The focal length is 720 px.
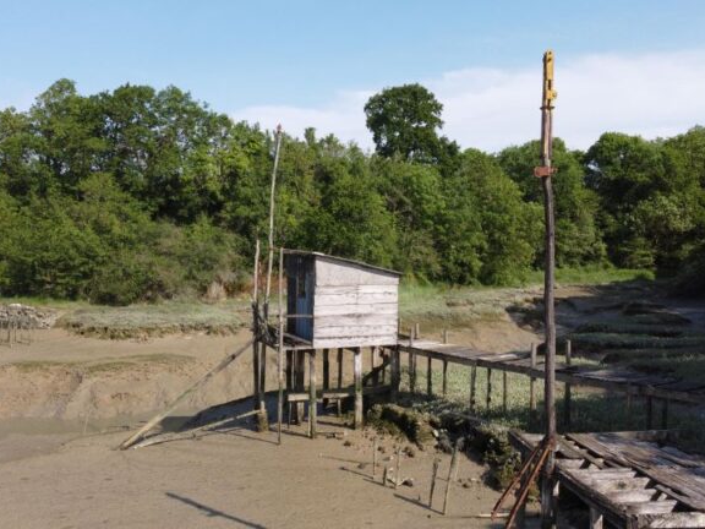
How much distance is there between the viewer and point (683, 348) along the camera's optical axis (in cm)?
2876

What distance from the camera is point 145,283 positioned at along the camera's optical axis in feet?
142

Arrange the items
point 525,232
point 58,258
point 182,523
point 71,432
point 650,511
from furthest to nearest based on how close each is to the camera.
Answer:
1. point 525,232
2. point 58,258
3. point 71,432
4. point 182,523
5. point 650,511

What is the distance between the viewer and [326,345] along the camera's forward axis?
2080 centimetres

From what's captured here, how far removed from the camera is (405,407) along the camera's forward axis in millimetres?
21213

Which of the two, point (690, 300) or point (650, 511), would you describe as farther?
point (690, 300)

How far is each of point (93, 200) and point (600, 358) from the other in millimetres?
33611

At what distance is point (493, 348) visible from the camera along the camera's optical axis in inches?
1413

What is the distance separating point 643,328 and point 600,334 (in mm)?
3415

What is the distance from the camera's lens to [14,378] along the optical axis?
85.8 ft

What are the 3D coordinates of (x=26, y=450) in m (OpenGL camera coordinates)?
(-9.20, -5.23, -20.35)

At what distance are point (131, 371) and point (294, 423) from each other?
28.6 ft

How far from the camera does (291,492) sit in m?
15.9

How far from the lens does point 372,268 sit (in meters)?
21.2

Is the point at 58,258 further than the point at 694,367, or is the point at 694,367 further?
the point at 58,258

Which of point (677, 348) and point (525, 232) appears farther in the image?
point (525, 232)

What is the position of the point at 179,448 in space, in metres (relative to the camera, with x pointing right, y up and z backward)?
(-4.75, -5.06, -19.75)

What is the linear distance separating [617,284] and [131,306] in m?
38.2

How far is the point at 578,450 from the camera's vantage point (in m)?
11.4

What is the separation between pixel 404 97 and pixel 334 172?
12189 mm

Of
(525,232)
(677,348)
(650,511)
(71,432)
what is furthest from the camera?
(525,232)

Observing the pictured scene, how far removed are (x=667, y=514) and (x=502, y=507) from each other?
19.2 feet

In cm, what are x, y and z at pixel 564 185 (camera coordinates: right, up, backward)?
(1985, 738, -6664)
